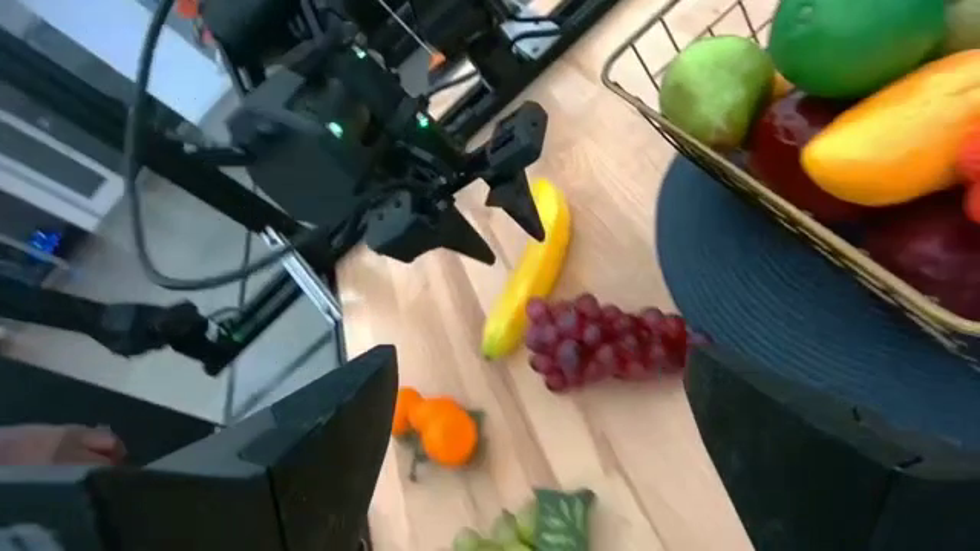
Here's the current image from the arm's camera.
If the green fruit at (715, 89) and the banana got mixed up and traded places, where would the green fruit at (715, 89) sit relative to the banana afterward, right or left? Answer: left
To set a cup at the far left of the pair in the image, next to which object should it go, the green fruit at (715, 89) or the banana? Answer: the banana
